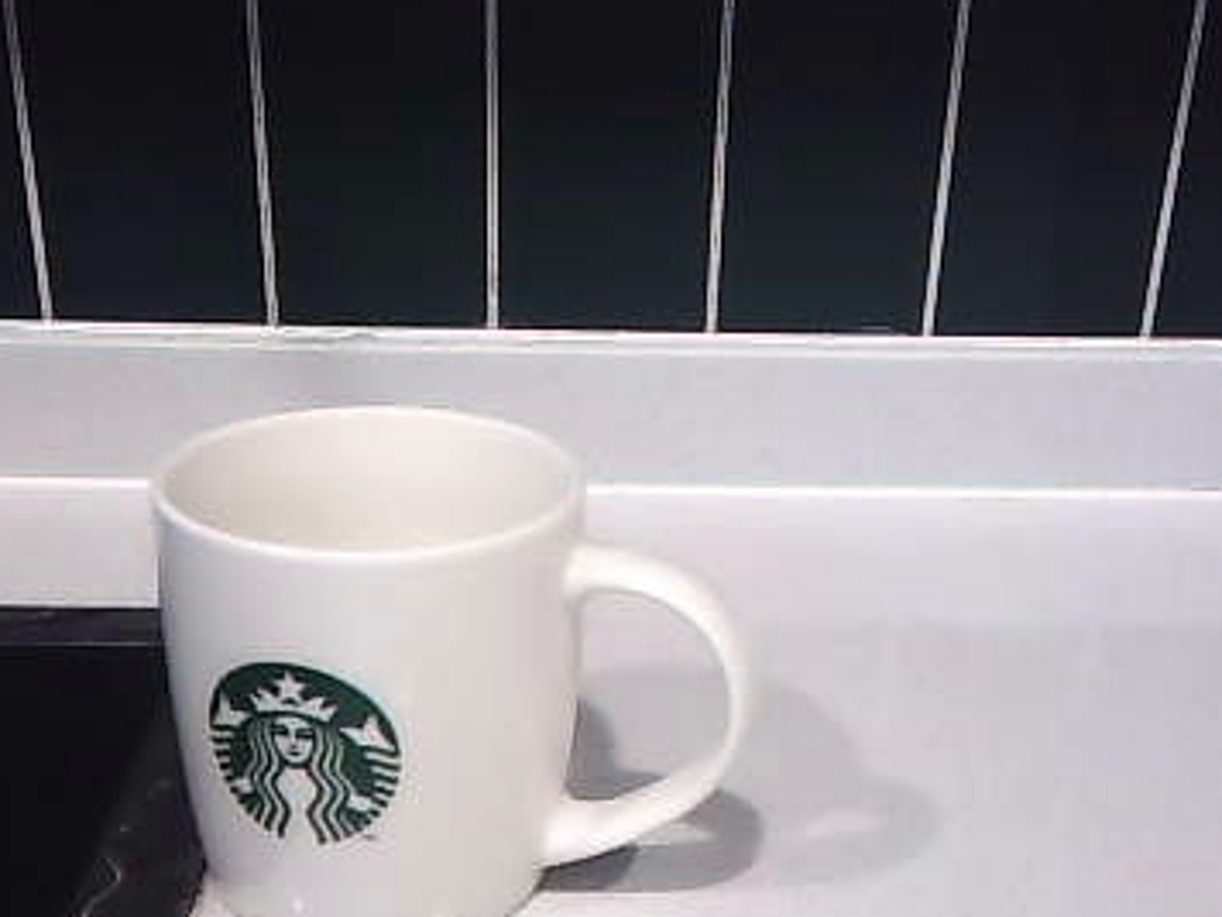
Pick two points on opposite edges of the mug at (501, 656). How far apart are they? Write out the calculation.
Real span ≈ 11.0 cm
Endpoints: (177, 711), (729, 619)
Apparent span = √((729 − 177)² + (711 − 619)²) = 560 px
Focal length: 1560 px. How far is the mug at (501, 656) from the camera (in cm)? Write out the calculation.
Distance from the camera = focal length × real span / apparent span = 1560 × 11.0 / 560 = 30.6 cm
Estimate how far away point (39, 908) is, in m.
0.46
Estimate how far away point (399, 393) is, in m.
0.54
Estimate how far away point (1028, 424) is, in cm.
55.3
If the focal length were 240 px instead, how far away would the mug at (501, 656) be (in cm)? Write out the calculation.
Distance from the camera = focal length × real span / apparent span = 240 × 11.0 / 560 = 4.7 cm
